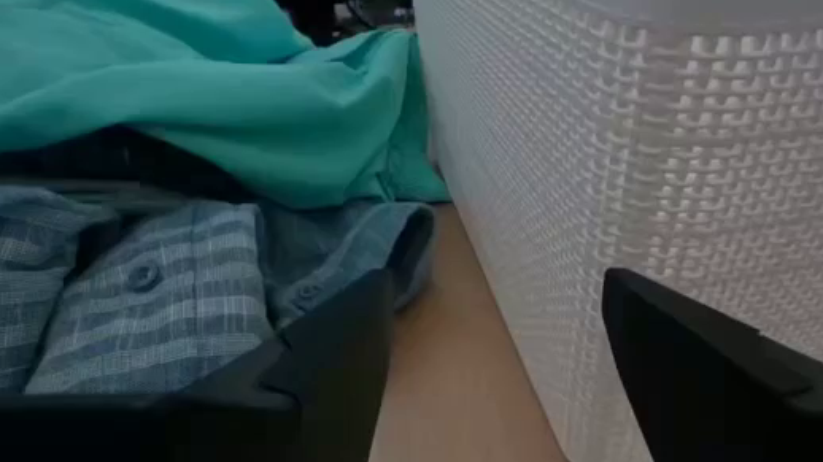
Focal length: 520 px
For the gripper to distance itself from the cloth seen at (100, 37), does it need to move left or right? right
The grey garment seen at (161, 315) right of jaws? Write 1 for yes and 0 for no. 0
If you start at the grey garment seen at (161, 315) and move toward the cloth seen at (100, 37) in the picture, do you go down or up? up
